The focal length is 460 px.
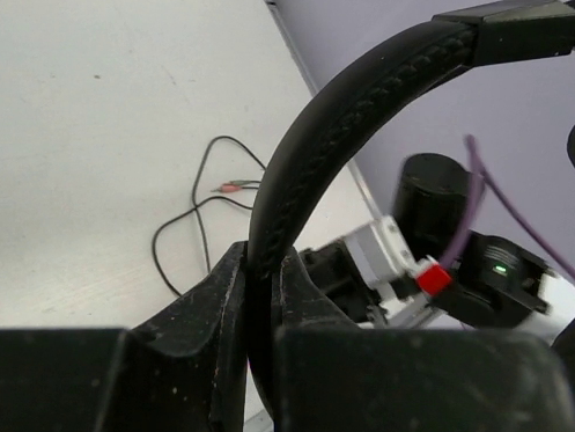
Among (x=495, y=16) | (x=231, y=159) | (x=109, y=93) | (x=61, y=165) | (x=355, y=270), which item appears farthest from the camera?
(x=231, y=159)

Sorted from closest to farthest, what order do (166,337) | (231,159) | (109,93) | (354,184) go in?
(166,337) < (109,93) < (231,159) < (354,184)

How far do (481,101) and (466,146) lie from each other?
0.250ft

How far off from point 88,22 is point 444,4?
540 mm

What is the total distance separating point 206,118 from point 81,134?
18.8 centimetres

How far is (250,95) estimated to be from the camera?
0.75 m

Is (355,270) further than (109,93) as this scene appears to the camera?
No

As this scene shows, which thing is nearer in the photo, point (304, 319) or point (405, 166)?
point (304, 319)

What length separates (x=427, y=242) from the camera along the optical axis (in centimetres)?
39.2

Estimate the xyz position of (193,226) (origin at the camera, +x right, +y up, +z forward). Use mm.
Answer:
(-124, -13, 603)

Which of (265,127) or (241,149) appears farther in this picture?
(265,127)

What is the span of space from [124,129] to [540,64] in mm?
590

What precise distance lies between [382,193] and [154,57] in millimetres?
479

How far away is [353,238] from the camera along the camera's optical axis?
330 millimetres

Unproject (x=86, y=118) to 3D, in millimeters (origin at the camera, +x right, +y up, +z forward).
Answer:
(-255, 123, 566)

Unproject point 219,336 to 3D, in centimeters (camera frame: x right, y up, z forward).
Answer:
(-1.1, -2.0, 7.6)

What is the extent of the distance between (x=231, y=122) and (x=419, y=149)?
33.7 cm

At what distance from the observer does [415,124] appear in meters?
0.80

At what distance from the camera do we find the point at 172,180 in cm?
60.9

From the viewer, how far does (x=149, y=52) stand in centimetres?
66.2

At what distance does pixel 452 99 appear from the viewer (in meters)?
0.74

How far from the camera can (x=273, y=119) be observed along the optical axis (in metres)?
0.77

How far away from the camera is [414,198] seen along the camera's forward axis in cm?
36.9
